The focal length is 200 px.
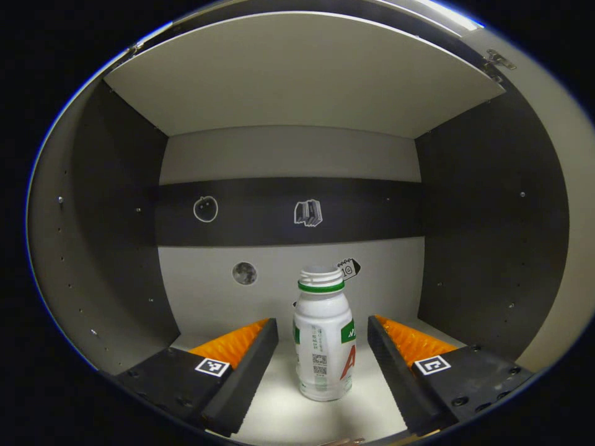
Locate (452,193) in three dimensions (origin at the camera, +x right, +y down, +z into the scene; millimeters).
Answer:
(249, -57, 246)

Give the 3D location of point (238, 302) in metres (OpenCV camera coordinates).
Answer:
(-0.103, 0.151, 0.302)

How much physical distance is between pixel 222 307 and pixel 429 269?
38.9cm

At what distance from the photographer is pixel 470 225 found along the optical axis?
21.0 centimetres

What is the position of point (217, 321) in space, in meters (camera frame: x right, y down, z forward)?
(-0.152, 0.201, 0.300)

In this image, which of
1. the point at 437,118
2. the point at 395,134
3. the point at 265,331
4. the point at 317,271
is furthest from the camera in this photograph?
the point at 395,134

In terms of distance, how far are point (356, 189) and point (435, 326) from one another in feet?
1.121

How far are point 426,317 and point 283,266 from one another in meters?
0.314

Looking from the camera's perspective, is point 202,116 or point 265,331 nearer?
point 265,331

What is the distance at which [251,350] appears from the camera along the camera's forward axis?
0.328 ft

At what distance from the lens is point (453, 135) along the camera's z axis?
220 mm

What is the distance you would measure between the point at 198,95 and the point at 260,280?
0.335 meters

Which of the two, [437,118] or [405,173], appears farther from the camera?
[405,173]

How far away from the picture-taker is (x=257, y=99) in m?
0.231

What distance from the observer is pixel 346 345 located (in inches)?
5.60

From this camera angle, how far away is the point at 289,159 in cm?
31.3

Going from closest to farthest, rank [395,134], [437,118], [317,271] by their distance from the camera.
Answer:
[317,271] < [437,118] < [395,134]

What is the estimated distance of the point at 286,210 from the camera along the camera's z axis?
30.7cm

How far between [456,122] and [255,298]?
476 mm

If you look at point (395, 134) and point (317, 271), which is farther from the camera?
point (395, 134)

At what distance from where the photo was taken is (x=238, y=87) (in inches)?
7.67

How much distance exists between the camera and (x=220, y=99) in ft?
0.717

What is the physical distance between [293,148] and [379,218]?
200mm
